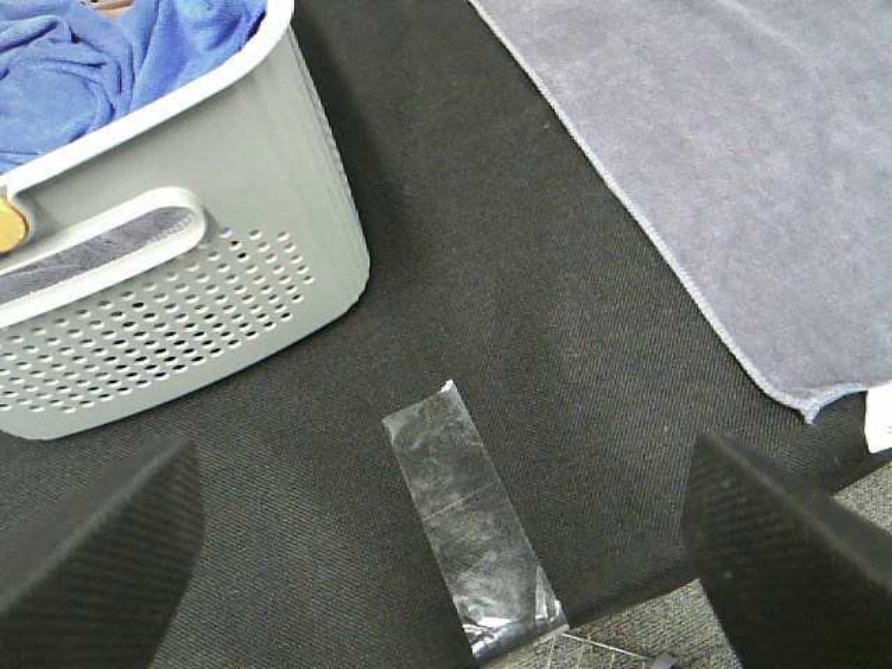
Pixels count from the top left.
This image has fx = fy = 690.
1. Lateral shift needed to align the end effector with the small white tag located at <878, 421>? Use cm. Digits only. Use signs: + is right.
21.7
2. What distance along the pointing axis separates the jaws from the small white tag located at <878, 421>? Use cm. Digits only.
19.4
